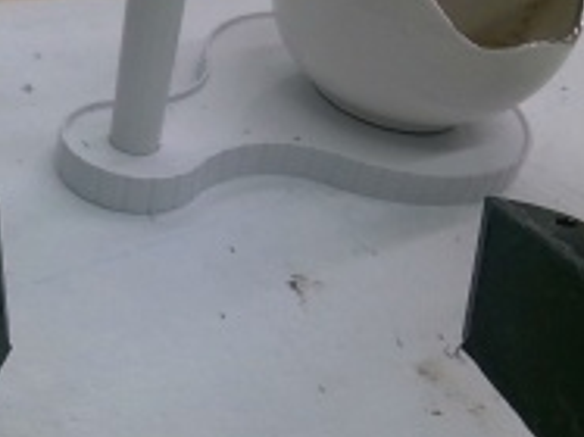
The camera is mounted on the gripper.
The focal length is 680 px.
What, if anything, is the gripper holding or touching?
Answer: The gripper isn't holding anything.
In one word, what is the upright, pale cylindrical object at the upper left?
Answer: Post
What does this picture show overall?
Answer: Two dark gripper fingers reach in from the edges over a speckled white surface, where a pale curvy-edged base carries an upright post and a rounded, broken-edged shell.
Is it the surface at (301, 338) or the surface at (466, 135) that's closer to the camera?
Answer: the surface at (301, 338)
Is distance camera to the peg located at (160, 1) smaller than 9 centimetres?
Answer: no
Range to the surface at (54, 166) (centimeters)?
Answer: 25.2 centimetres
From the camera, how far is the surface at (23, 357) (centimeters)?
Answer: 17.8 centimetres
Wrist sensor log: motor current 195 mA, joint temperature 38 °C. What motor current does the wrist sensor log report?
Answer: 195 mA
